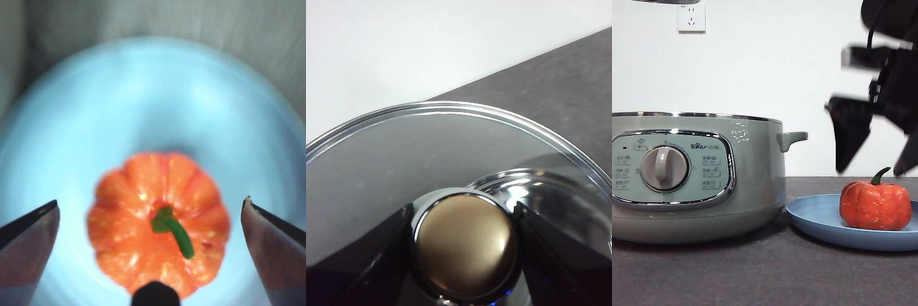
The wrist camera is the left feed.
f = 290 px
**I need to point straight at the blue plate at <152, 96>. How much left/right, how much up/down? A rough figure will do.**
0 cm to the right, 4 cm up

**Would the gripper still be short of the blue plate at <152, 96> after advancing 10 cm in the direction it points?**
no

